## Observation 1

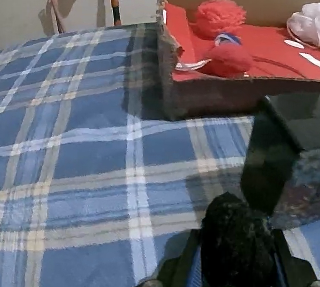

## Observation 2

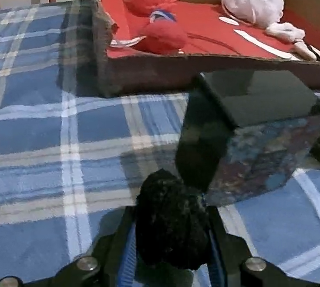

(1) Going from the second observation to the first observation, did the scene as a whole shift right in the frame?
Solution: yes
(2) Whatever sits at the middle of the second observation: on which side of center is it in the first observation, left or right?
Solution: right
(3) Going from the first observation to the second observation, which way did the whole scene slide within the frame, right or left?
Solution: left
